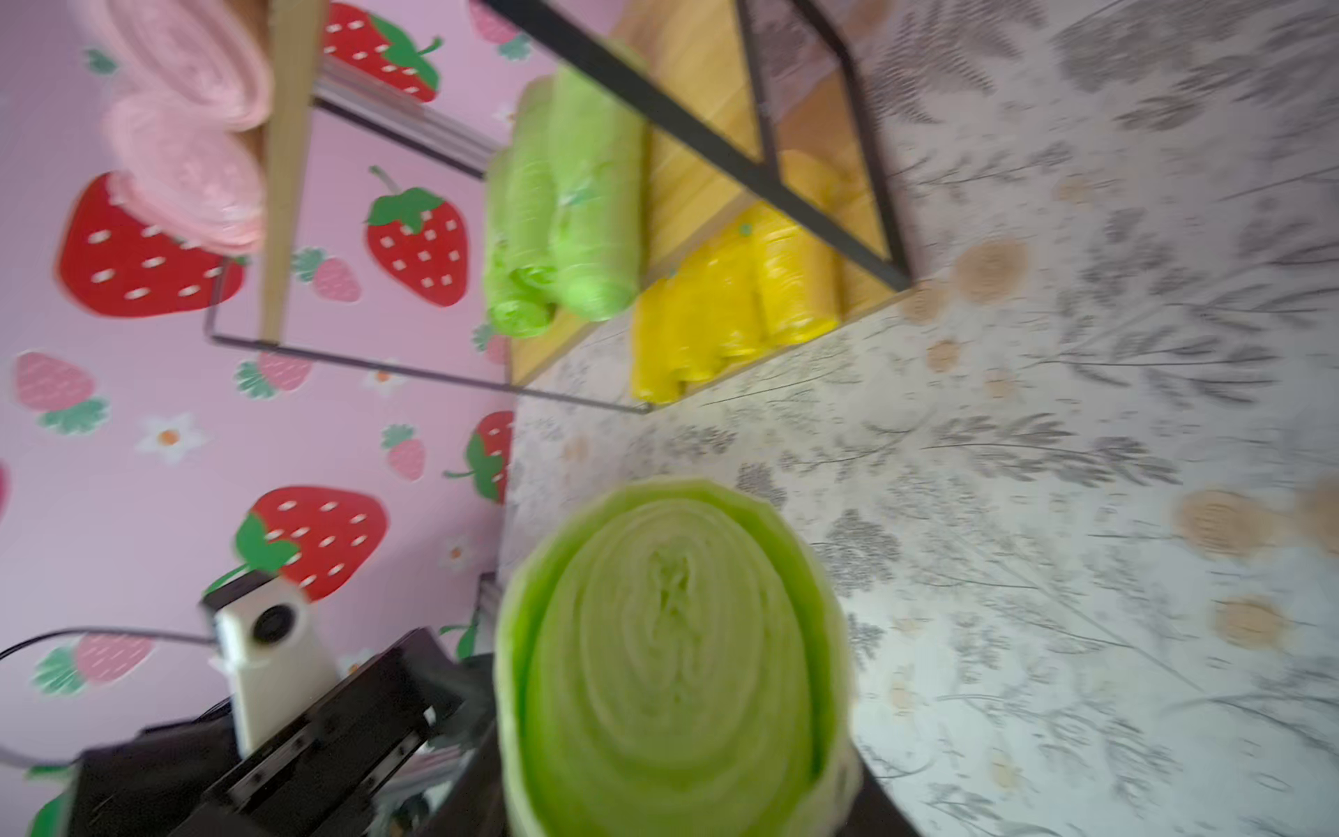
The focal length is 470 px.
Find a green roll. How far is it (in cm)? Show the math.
Location: (597, 129)
Edge pixels: (557, 193), (641, 193)
Size in pixels = 641 - 557 = 84 px
Actual size ≈ 4.6 cm
Depth = focal length * actual size / size in pixels = 470 * 4.6 / 84 = 25.7 cm
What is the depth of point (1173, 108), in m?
0.244
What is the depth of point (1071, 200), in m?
0.272
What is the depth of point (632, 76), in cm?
16.4
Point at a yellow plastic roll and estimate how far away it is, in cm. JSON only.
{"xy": [797, 263], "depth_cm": 34.8}
